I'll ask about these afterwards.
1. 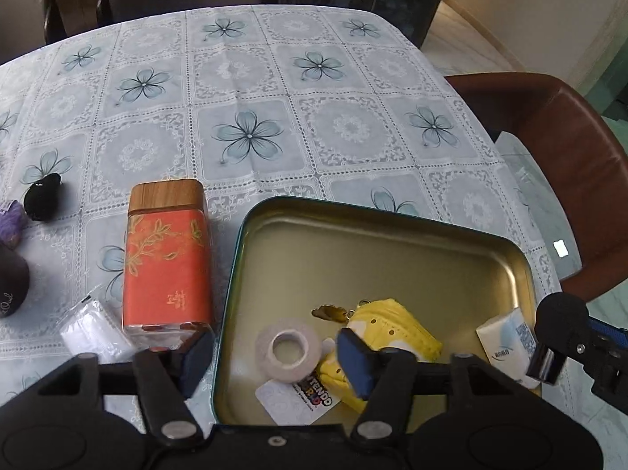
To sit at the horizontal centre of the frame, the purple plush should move right.
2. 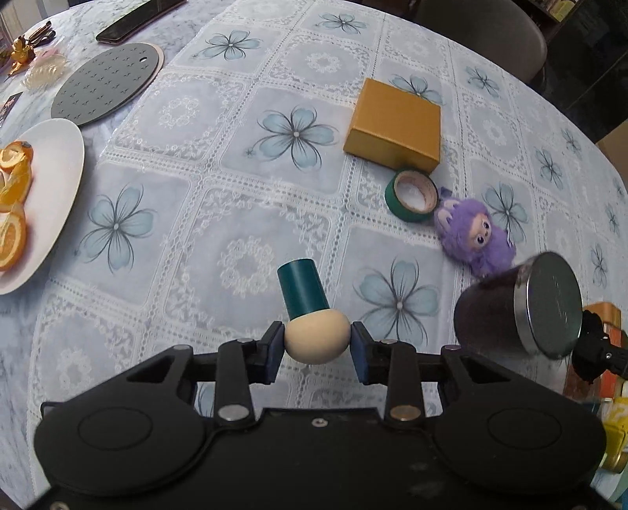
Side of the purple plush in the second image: right.
